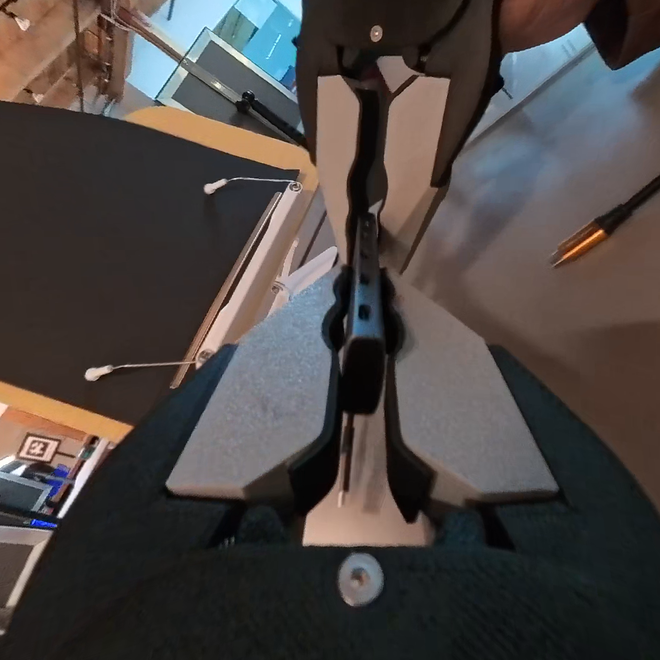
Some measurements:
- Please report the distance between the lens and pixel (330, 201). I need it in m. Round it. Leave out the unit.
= 0.19
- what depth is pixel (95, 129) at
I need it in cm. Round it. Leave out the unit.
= 44
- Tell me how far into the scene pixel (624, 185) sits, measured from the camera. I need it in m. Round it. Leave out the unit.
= 0.17
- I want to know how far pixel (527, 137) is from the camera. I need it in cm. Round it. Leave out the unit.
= 25
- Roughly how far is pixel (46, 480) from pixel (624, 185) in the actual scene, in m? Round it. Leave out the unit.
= 3.77
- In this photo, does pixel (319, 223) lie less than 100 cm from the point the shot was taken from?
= yep
